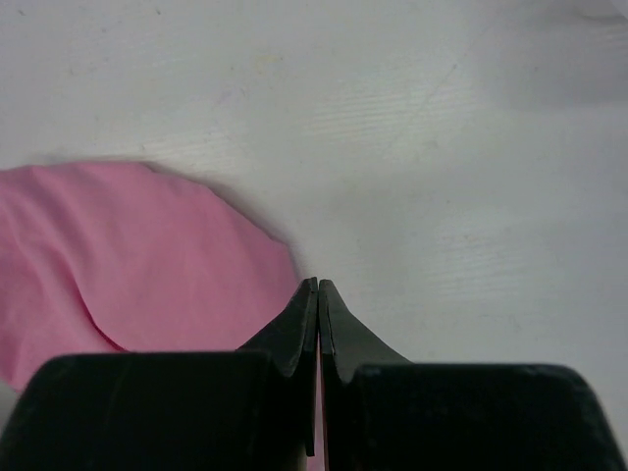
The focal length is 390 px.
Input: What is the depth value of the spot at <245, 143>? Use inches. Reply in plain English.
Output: 10.8 in or so.
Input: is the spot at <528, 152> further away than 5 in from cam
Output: Yes.
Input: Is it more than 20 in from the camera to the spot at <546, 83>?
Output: No.
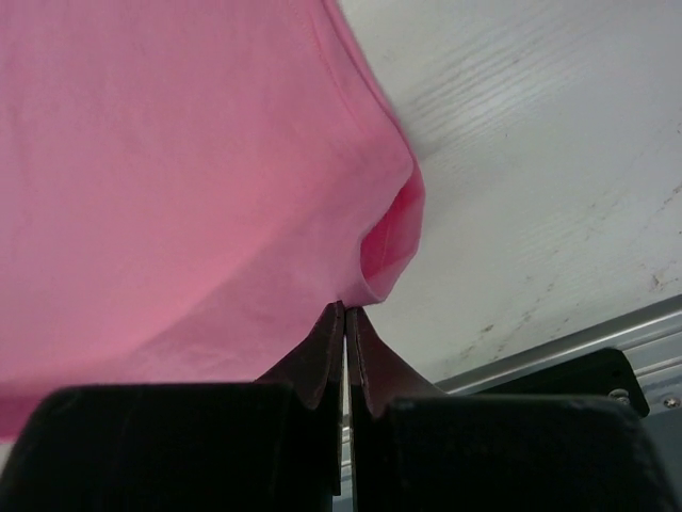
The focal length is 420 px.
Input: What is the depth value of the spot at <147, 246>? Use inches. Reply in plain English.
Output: 10.2 in or so.
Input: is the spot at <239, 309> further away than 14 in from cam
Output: No.
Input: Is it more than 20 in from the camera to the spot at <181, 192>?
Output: No.
